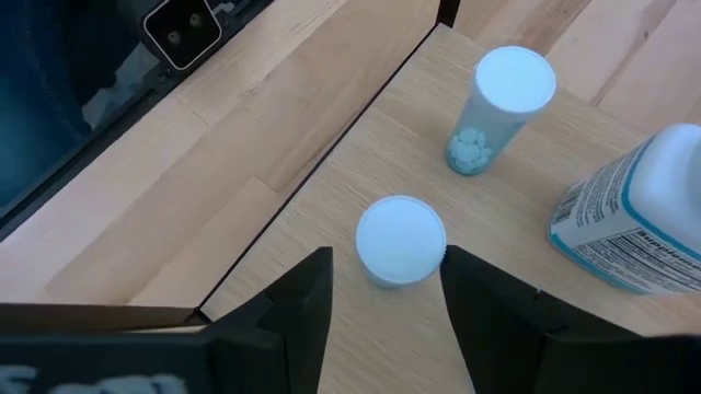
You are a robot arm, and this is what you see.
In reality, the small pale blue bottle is 1 inch wide.
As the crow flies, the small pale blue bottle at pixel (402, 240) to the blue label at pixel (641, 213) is 3 inches.
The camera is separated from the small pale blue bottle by 4 inches.
